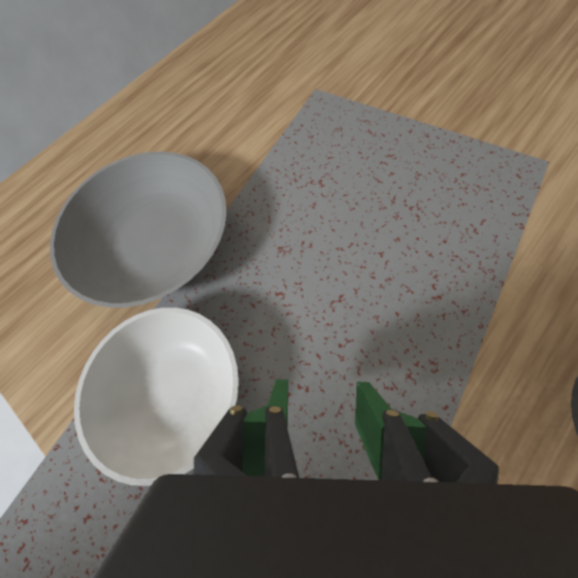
Of the two, the surface at (541,373) and the surface at (474,228), the one nearest the camera is the surface at (541,373).
Comparing how far the bowl located at (154,394) and the surface at (192,170) are from the camera, the nearer is the bowl located at (154,394).
From the lens, the surface at (385,277) is about 219 mm away.
Of the two, the surface at (181,92) and the surface at (49,383), the farther is the surface at (181,92).
The distance between the lens and the surface at (149,425) is 193 mm.
